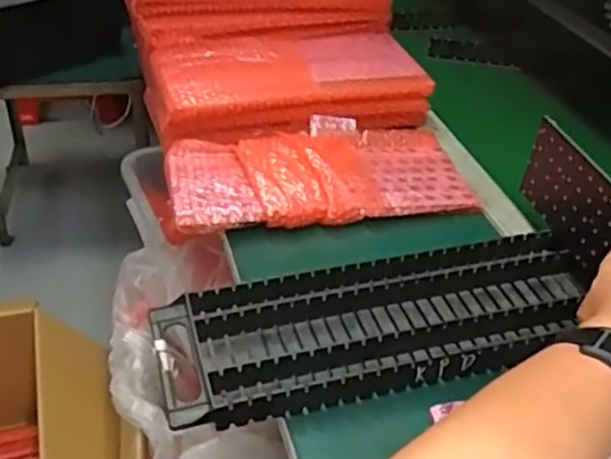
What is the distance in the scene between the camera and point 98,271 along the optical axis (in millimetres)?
2044

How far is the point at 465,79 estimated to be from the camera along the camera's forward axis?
1159mm

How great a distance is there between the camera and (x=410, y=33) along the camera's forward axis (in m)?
1.26

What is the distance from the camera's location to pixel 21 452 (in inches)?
49.60

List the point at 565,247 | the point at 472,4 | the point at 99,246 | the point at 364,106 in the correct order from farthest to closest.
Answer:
the point at 99,246 → the point at 472,4 → the point at 364,106 → the point at 565,247

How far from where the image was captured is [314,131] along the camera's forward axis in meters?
0.90

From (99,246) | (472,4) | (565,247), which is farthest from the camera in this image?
(99,246)

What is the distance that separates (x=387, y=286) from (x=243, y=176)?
226 millimetres

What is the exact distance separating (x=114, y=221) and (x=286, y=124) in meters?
1.32

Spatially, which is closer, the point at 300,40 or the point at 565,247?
the point at 565,247

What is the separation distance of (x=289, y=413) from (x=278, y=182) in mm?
284

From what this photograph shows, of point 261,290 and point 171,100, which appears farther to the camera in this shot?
point 171,100

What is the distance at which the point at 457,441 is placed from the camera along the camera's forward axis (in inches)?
13.81

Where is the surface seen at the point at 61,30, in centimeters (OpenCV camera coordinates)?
(-59.5, -48.4, 172.3)

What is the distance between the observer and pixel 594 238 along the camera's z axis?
0.68m

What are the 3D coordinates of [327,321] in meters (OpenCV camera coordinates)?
(0.021, 0.087, 0.660)

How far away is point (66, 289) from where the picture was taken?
78.37 inches

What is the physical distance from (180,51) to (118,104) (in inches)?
54.44

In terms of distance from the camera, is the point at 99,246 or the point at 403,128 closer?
the point at 403,128

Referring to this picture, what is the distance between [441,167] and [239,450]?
17.12 inches

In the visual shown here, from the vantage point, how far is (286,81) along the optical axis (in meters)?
0.89

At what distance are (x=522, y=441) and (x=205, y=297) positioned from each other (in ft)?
1.19

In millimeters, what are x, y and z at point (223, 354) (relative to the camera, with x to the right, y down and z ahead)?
(-74, 112, 633)
